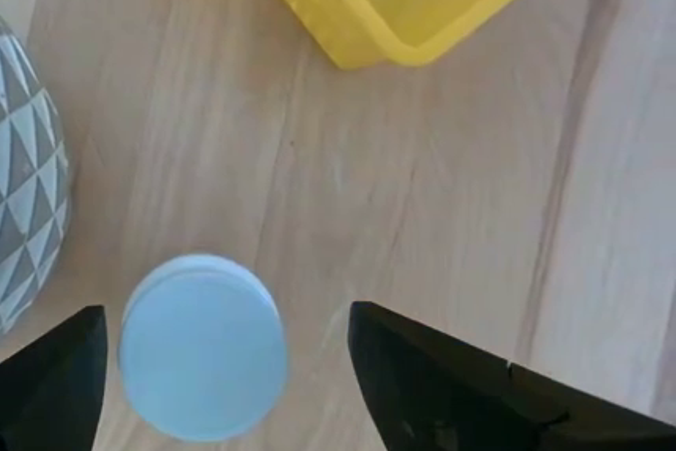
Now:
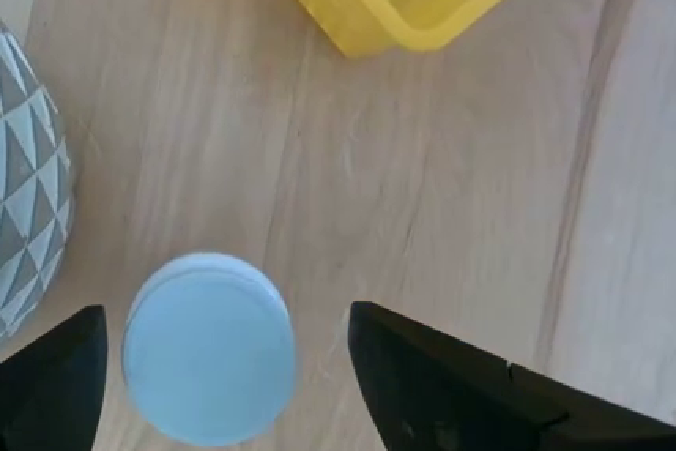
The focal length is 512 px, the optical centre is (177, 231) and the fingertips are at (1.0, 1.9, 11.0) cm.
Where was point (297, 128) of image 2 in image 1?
[289, 137]
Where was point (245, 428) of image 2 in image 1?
[234, 424]
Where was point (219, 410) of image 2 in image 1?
[211, 407]
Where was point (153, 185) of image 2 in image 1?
[148, 188]
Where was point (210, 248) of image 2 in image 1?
[204, 250]
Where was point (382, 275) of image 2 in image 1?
[369, 280]
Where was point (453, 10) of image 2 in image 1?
[438, 30]
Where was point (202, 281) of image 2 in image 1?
[197, 281]
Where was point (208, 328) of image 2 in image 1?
[203, 321]
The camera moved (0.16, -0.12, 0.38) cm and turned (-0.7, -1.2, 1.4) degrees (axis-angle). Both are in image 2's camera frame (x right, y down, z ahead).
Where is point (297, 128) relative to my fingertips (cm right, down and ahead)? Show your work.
Match in image 1: (289, 137)
Lens distortion: small
Without the rotation = (289, 137) rotated by (0.7, 1.2, -1.4) degrees = (298, 127)
Disparity in x = 298 − 297 = 1 px, too small to triangulate
Depth ≈ 15.4 cm
Right of the camera = (x − centre x) × depth / focal length = (297 − 177) × 15.4 / 512 = 3.6 cm
Down from the camera = (y − centre y) × depth / focal length = (128 − 231) × 15.4 / 512 = -3.1 cm
Offset = (right, down, depth) − fingertips = (3.6, -3.1, 15.4) − (1.0, 1.9, 11.0) = (2.6, -5.0, 4.4) cm
If I closed now, would that point be between the fingertips? no
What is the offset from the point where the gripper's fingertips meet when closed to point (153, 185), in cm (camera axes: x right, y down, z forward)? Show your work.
Match in image 1: (148, 188)
Lens distortion: small
Without the rotation = (148, 188) rotated by (0.7, 1.2, -1.4) degrees = (158, 182)
Disparity in x = 158 − 153 = 5 px, too small to triangulate
Depth ≈ 15.5 cm
Right of the camera = (x − centre x) × depth / focal length = (153 − 177) × 15.5 / 512 = -0.7 cm
Down from the camera = (y − centre y) × depth / focal length = (185 − 231) × 15.5 / 512 = -1.4 cm
Offset = (right, down, depth) − fingertips = (-0.7, -1.4, 15.5) − (1.0, 1.9, 11.0) = (-1.7, -3.3, 4.5) cm
If I closed now, would that point be between the fingertips? no
